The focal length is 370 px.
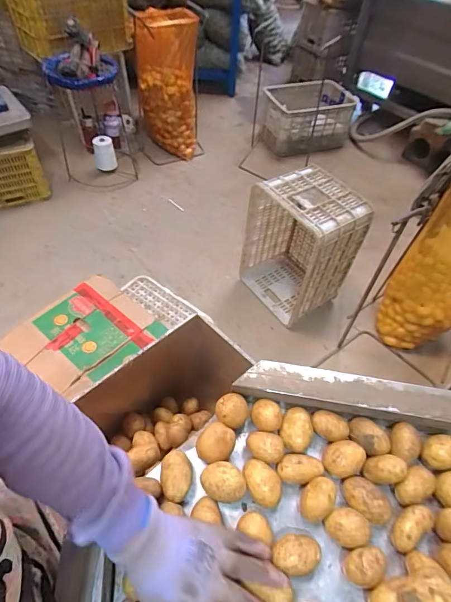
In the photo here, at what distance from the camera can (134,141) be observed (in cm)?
253.4

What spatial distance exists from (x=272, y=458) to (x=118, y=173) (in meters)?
2.20

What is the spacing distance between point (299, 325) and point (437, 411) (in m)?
1.16

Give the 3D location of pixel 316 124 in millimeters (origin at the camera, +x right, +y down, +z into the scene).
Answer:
(638, -1234, 2614)

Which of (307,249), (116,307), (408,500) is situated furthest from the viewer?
(307,249)

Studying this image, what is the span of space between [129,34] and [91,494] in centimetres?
256.7

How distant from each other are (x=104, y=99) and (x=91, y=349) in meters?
2.05

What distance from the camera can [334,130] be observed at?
2.63 meters

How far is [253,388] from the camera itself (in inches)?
22.06

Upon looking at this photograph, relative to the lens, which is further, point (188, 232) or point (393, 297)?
point (188, 232)

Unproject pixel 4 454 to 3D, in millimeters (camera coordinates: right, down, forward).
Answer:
(-182, 127, 309)

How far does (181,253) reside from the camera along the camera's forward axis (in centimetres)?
199.9

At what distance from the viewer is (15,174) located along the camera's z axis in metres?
1.97

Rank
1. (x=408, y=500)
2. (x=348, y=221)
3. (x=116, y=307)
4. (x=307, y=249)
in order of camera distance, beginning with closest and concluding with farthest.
(x=408, y=500)
(x=116, y=307)
(x=348, y=221)
(x=307, y=249)

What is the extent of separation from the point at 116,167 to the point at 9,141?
0.62 meters

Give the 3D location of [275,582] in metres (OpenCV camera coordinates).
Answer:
(0.055, 0.308, 0.410)

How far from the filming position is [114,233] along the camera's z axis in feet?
6.64

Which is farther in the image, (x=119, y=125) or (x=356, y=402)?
(x=119, y=125)

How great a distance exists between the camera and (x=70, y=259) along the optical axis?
1.84m

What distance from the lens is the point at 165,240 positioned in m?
2.05

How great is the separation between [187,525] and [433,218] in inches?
51.21

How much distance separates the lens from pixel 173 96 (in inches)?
90.50
